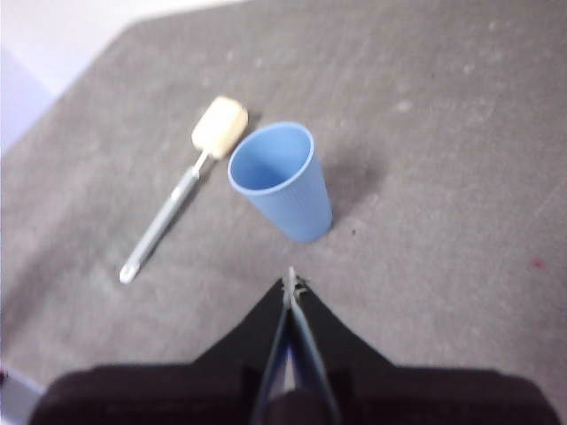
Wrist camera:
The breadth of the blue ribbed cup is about 2.9 inches.
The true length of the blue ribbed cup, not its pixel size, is 4.5 inches.
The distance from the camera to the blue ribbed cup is 16.1 inches.
